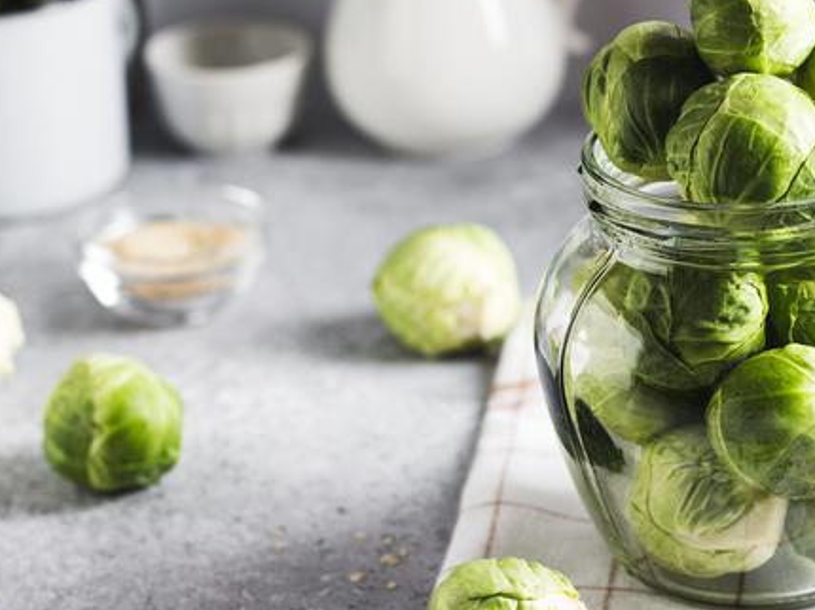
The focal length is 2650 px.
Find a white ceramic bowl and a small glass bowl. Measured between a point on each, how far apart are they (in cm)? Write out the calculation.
White ceramic bowl: pixel (228, 82), depth ≈ 102.0 cm
Small glass bowl: pixel (173, 252), depth ≈ 90.9 cm
Gap across the image ≈ 6.8 cm
Depth gap = 102.0 - 90.9 = 11.1 cm
Total distance = √(gap across the image² + depth gap²) = √(6.8² + 11.1²) = 13.0 cm
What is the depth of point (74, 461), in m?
0.778
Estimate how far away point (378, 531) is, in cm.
76.4
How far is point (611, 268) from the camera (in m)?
0.683
